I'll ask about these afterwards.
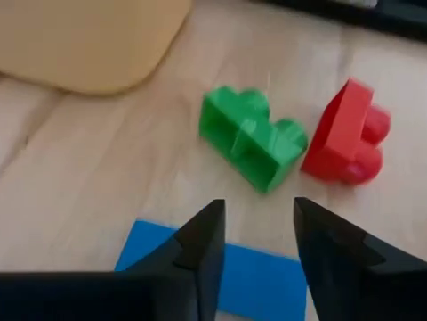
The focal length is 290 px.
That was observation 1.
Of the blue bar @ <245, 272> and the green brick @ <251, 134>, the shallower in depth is the blue bar.
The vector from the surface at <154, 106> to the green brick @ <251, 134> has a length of 8.1 centimetres.
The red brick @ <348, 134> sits 16.0 centimetres from the camera.
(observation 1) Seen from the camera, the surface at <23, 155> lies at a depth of 17.7 centimetres.
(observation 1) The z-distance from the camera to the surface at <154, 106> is 20.4 centimetres.
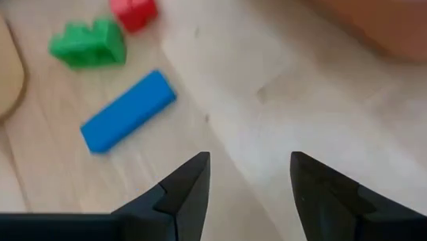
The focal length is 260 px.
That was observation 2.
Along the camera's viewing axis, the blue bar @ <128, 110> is 22.9 centimetres out.
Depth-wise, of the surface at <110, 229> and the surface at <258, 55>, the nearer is the surface at <110, 229>.
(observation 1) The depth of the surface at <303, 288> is 13.2 centimetres.
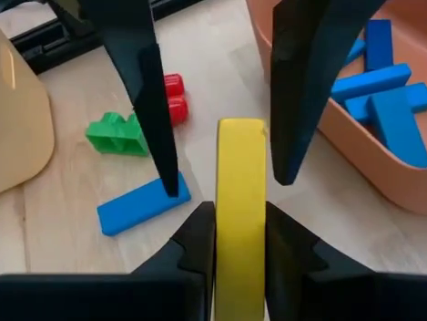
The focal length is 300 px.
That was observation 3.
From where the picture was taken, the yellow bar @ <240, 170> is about 8.8 centimetres away.
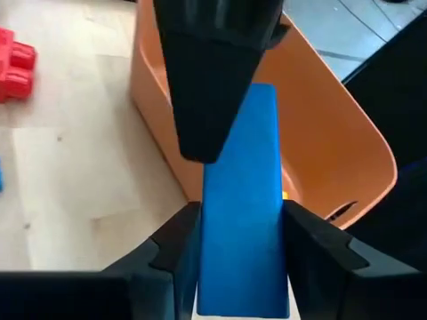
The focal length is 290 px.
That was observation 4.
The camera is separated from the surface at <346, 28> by 306.3 centimetres.
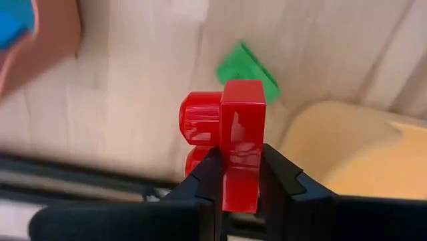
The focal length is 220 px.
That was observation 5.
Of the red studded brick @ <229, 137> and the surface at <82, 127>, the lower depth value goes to the red studded brick @ <229, 137>.
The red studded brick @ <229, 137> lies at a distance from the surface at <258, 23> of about 16.7 centimetres.
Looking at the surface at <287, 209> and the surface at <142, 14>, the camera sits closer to the surface at <287, 209>.
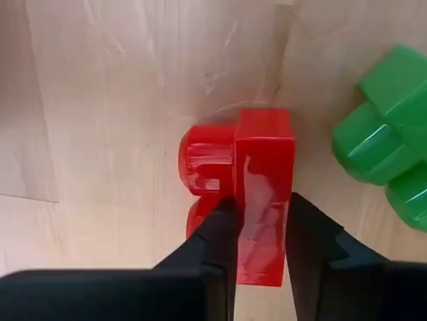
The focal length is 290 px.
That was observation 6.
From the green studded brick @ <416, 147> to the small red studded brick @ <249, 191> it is 4.9 centimetres.
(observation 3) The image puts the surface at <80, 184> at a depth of 31.8 centimetres.
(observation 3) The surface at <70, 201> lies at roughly 31.2 centimetres from the camera.
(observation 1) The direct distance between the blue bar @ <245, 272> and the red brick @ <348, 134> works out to 9.5 centimetres.
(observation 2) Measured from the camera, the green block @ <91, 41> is 23.6 centimetres away.
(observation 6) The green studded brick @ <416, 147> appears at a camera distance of 7.8 centimetres.
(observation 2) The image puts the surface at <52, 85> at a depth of 27.9 centimetres.
